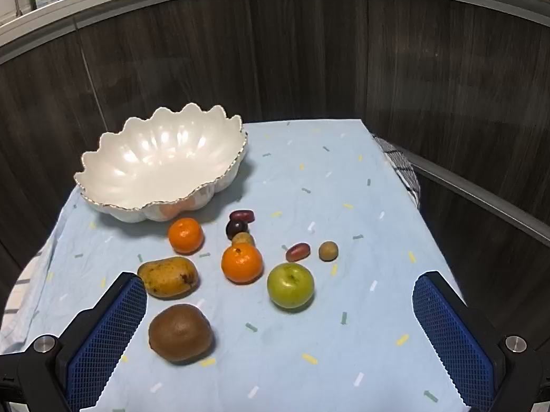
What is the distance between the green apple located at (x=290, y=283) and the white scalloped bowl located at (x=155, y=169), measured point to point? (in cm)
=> approximately 35.0 centimeters
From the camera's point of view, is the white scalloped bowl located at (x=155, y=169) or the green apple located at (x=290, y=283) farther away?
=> the white scalloped bowl
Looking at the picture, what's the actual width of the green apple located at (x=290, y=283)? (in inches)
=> approximately 1.8 inches
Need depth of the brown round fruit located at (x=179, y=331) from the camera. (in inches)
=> approximately 10.3 inches
